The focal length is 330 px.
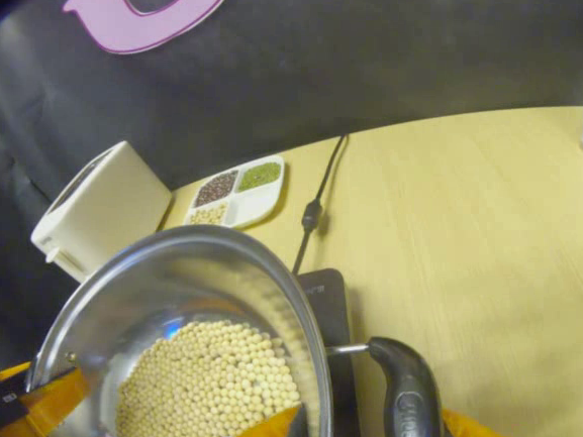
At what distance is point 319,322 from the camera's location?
22.1 cm

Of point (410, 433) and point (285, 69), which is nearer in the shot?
point (410, 433)

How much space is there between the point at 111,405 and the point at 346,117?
20.65 inches

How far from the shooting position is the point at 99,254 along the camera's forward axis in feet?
1.31

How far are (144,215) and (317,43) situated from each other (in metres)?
0.39

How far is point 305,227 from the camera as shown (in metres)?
0.35

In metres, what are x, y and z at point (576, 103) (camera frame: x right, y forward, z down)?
(0.473, 0.382, -0.276)

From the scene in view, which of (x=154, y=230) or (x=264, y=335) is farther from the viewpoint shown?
(x=154, y=230)

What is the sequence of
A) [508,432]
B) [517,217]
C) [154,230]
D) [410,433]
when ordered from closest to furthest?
[410,433]
[508,432]
[517,217]
[154,230]

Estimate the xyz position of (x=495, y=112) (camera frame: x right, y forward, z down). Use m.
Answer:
(0.318, 0.439, -0.220)

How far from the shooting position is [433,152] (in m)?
0.41

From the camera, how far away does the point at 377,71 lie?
1.418 feet

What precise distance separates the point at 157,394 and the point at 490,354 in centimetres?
26.9

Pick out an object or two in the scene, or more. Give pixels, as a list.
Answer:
- black cable [314,206]

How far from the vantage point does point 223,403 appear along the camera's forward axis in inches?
7.05

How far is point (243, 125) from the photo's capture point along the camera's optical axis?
51.1cm

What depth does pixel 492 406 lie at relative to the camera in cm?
16.1

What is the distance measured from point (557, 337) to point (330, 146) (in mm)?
438
